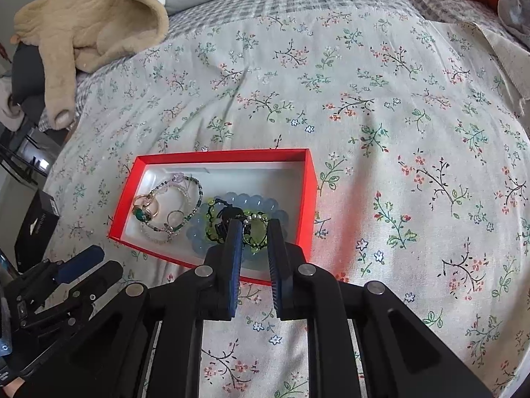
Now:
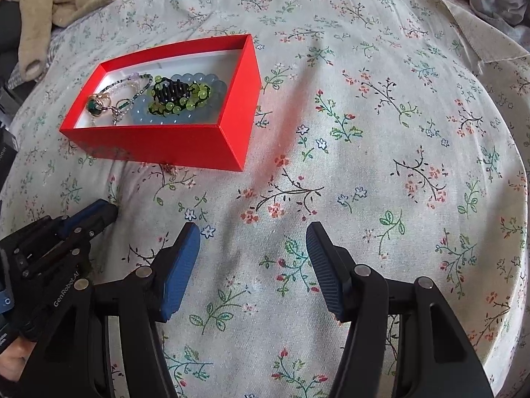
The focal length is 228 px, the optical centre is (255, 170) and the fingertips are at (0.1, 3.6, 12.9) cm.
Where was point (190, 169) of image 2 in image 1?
[254, 284]
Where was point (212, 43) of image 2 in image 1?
[265, 154]
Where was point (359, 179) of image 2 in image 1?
[409, 286]
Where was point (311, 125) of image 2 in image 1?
[370, 238]
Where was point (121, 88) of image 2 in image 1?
[166, 188]
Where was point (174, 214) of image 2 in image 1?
[243, 326]
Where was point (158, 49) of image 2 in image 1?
[202, 153]
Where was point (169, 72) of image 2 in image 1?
[220, 182]
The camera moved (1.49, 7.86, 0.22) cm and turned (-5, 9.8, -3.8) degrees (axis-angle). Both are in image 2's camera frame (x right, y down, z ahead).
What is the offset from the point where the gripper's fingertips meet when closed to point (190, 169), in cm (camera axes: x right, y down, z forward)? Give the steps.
Match in image 1: (254, 284)
Lens distortion: too large to triangulate
Estimated depth ≈ 17.7 cm
Right of the camera = (x - centre x) · depth / focal length = (190 - 255) · 17.7 / 228 = -5.0 cm
Down from the camera = (y - centre y) · depth / focal length = (169 - 170) · 17.7 / 228 = -0.1 cm
Offset = (right, down, depth) - fingertips = (-5.0, -0.1, 17.7) - (0.1, 3.6, 12.9) = (-5.1, -3.7, 4.8) cm
If I closed now, would that point be between the fingertips? no
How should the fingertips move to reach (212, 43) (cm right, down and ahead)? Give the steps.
Match in image 1: (265, 154)
Lens distortion: too large to triangulate
Estimated depth ≈ 16.6 cm
Right of the camera ≈ -3.5 cm
Down from the camera ≈ -10.5 cm
Offset = (right, down, depth) - fingertips = (-3.5, -10.5, 16.6) - (0.1, 3.6, 12.9) = (-3.6, -14.1, 3.7) cm
If I closed now, would that point be between the fingertips? no
